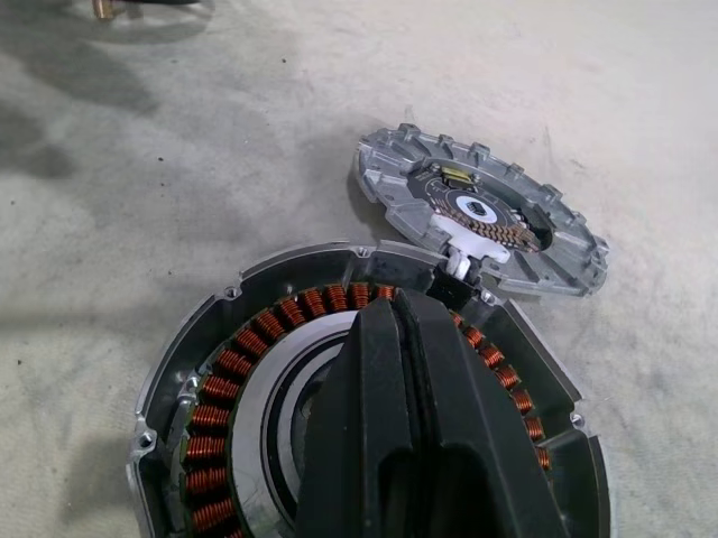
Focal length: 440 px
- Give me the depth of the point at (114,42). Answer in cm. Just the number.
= 18.5
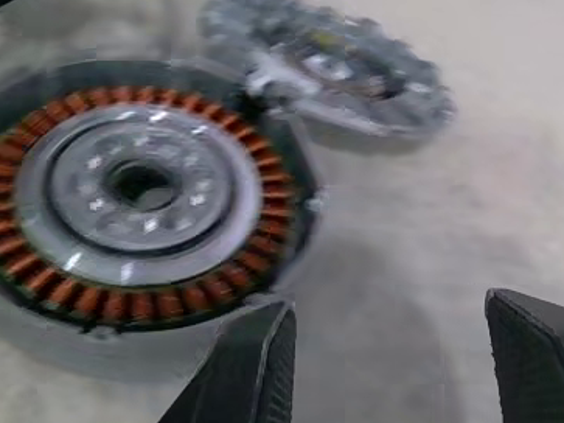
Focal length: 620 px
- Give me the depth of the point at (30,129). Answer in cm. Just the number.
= 16.8
